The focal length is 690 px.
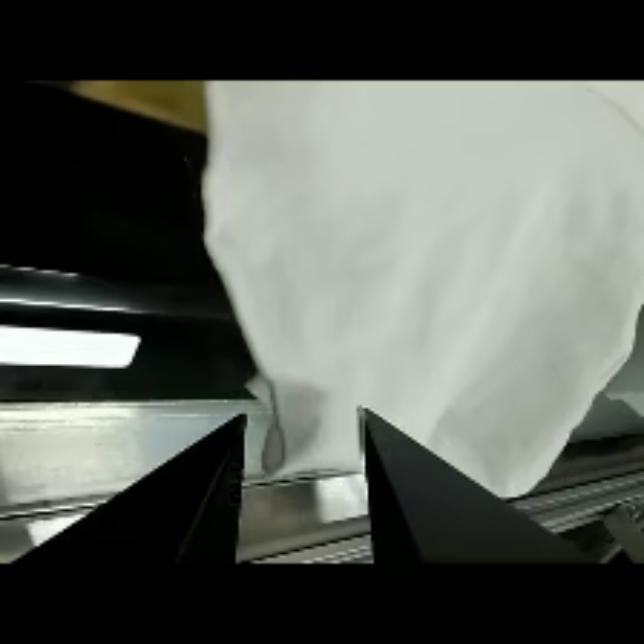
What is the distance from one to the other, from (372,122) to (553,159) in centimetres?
9.3

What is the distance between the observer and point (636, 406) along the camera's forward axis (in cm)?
42.5

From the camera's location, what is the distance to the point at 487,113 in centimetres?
22.4

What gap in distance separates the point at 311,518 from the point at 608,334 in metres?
0.176

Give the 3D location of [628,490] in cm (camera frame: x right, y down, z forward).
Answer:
(24.6, 11.8, 51.8)

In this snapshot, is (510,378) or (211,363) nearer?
(211,363)

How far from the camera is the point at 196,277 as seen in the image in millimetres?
189

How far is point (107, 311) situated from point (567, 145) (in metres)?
0.180

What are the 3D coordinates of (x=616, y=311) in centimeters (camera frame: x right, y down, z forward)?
(15.6, -1.0, 34.0)

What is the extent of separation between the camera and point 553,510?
45.0 centimetres

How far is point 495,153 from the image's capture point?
0.784 ft

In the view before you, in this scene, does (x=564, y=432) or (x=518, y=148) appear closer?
(x=518, y=148)

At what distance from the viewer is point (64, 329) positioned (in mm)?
178

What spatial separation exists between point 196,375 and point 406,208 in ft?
0.292

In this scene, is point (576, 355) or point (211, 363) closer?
point (211, 363)

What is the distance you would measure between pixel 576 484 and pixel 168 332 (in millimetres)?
384

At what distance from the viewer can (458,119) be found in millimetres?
218

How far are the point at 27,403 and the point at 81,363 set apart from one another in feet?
0.057

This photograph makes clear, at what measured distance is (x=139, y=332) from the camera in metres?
0.191

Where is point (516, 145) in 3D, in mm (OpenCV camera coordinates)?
(76, -66, 241)

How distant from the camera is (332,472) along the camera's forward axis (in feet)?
0.948
